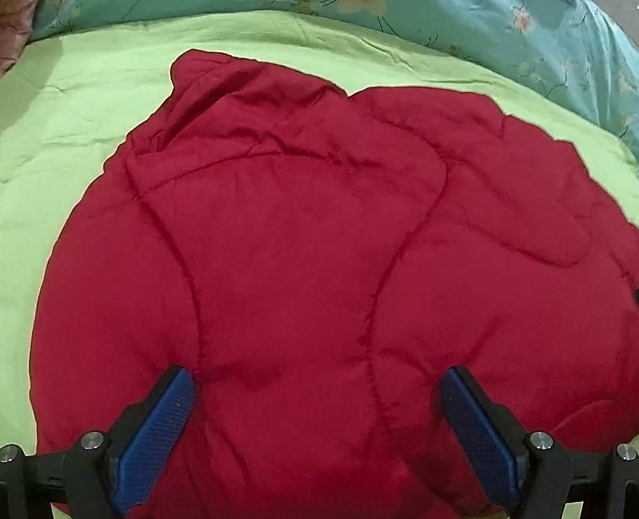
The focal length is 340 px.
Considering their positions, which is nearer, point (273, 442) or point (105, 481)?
point (105, 481)

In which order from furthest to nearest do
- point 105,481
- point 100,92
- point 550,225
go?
point 100,92 > point 550,225 > point 105,481

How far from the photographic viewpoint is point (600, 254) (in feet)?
0.472

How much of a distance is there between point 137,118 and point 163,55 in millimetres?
148

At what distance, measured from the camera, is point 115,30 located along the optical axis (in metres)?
0.362

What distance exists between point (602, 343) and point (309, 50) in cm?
49.4

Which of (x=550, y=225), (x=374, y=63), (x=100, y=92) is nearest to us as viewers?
(x=550, y=225)

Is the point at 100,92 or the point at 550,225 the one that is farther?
the point at 100,92

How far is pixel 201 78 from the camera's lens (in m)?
0.173

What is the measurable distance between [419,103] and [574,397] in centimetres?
20.2

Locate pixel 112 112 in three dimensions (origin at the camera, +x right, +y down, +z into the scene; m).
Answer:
(-0.213, -0.156, 0.283)

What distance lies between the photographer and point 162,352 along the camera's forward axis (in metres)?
0.102

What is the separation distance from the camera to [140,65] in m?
0.335

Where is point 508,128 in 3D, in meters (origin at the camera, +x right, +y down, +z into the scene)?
(0.140, -0.100, 0.213)

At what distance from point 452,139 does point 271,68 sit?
11.7 cm

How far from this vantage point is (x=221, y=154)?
145 millimetres

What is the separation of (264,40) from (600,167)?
61.6 cm

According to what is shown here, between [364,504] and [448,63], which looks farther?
[448,63]

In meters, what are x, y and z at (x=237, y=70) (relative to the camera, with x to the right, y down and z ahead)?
(-0.048, -0.112, 0.175)

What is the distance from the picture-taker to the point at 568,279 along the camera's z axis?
130 millimetres

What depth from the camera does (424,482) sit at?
0.326 ft

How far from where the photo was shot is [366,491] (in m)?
0.095

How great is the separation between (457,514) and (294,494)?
72 mm
